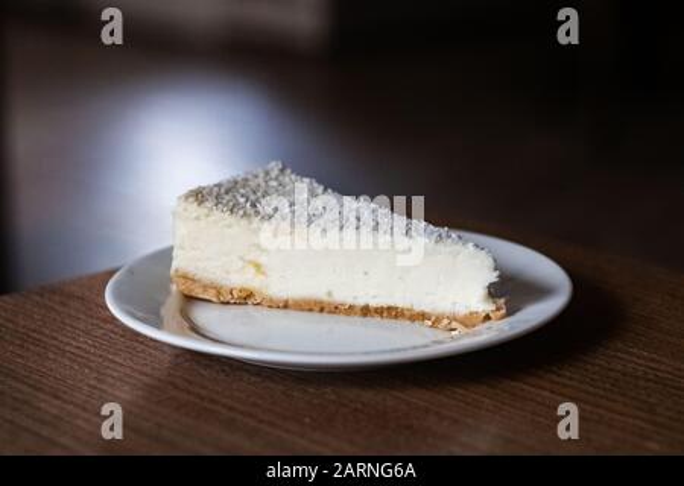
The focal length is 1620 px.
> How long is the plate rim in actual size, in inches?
around 6.1 in
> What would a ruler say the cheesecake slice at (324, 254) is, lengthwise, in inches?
around 5.3 in
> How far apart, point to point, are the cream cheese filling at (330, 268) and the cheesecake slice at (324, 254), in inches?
around 0.3 in
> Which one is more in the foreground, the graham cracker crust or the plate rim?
the plate rim
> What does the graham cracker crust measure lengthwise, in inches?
around 5.3 in
